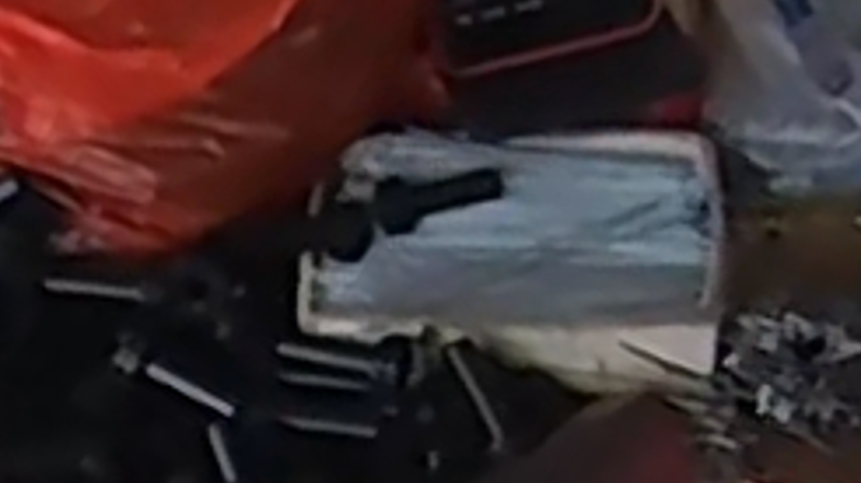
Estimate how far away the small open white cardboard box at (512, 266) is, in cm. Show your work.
Edges: (301, 263), (725, 260)
Real size ≈ 13.2 cm
Apparent size = √((725 − 301)² + (263 − 260)²) = 424 px
Focal length ≈ 1950 px
Distance from the camera = focal length × real size / apparent size = 1950 × 13.2 / 424 = 60.7 cm
